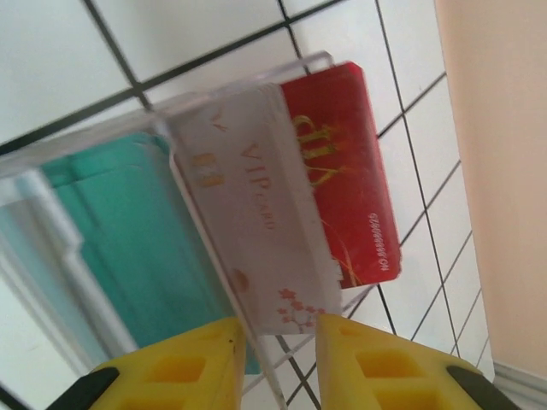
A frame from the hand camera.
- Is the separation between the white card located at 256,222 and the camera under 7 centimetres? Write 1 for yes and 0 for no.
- 0
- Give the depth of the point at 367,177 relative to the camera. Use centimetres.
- The point at 367,177 is at a depth of 12.6 centimetres.
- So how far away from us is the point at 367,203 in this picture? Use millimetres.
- In this image, the depth of the point at 367,203 is roughly 129 millimetres.
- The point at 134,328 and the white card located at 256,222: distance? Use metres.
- Measured in 3D, the distance from the point at 134,328 to the white card located at 256,222 is 0.051 metres.
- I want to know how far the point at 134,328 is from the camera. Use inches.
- From the viewpoint of this photo, the point at 134,328 is 4.2 inches away.
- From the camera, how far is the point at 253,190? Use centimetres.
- The z-distance from the camera to the point at 253,190 is 11.0 centimetres.
